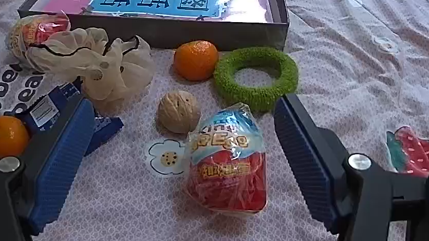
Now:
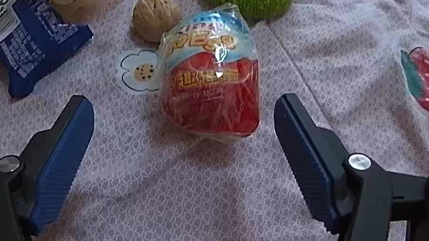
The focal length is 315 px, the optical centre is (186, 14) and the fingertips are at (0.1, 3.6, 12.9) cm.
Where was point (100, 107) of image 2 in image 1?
[132, 187]
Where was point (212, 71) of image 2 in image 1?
[230, 165]
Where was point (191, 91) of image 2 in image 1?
[213, 180]
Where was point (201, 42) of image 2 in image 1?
[221, 142]
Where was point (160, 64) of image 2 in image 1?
[185, 155]
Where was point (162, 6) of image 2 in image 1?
[184, 103]
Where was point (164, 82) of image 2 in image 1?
[190, 171]
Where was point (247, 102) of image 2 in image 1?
[257, 187]
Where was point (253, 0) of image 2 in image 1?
[260, 96]
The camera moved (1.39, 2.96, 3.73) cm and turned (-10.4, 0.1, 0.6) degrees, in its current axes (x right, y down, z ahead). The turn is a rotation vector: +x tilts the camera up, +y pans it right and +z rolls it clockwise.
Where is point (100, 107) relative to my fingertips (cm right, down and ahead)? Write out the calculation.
Same point in image 1: (132, 187)
Lens distortion: large, but it mostly cancels out here
Without the rotation = (132, 187) rotated by (10.4, -0.1, -0.6) degrees = (137, 119)
Shift in x = 137 - 100 = 37 px
Pixels from centre = 137 - 186 = -49 px
Depth = (focal length * move right - pixels from centre * move ahead) / shift = (315 * 1.39 - (-49) * 3.73) / 37 = (437.85 - (-182.77)) / 37 = 620.62 / 37 = 16.8 cm
Right of the camera ~ -4.9 cm
Down from the camera ~ 5.3 cm
From the fingertips = (right, down, depth) - fingertips = (-4.9, 5.3, 16.8) - (0.1, 3.6, 12.9) = (-5.0, 1.7, 3.9) cm
Between the fingers? no
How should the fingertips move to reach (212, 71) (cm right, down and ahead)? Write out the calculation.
Same point in image 1: (230, 165)
Lens distortion: too large to triangulate
Depth by eye ~ 14.0 cm
Right of the camera = (x - centre x) * depth / focal length = (212 - 186) * 14.0 / 315 = 1.2 cm
Down from the camera = (y - centre y) * depth / focal length = (71 - 14) * 14.0 / 315 = 2.5 cm
From the fingertips = (right, down, depth) - fingertips = (1.2, 2.5, 14.0) - (0.1, 3.6, 12.9) = (1.1, -1.1, 1.1) cm
Between the fingers? maybe
